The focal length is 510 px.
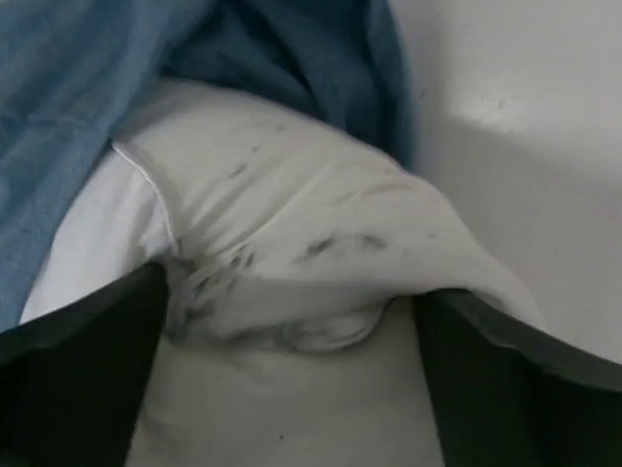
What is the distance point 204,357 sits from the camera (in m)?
0.13

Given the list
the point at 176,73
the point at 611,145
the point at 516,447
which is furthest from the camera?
the point at 611,145

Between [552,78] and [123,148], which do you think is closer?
[123,148]

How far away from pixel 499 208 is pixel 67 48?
0.772ft

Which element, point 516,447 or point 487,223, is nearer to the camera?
point 516,447

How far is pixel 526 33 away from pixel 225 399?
0.25m

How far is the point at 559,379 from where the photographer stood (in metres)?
0.07

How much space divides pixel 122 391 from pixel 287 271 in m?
0.05

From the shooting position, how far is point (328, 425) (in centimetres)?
13.1

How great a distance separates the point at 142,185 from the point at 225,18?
0.09 meters

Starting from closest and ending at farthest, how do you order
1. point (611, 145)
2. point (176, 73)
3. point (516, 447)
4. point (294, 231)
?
point (516, 447) → point (294, 231) → point (176, 73) → point (611, 145)

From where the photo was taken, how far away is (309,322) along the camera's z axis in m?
0.13

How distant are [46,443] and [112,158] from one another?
91mm

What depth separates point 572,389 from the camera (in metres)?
0.06

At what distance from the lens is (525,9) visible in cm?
26.9

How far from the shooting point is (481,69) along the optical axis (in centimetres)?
28.6

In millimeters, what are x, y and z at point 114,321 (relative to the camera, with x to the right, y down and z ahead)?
(-43, 19, 110)

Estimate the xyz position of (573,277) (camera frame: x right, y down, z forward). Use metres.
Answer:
(0.145, 0.024, 0.279)

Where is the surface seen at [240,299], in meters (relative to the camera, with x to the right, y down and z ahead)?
(-0.018, 0.016, 0.126)

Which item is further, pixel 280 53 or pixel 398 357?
pixel 280 53

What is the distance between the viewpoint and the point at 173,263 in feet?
0.43

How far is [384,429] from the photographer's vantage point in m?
0.13

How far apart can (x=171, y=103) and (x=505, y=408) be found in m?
0.13
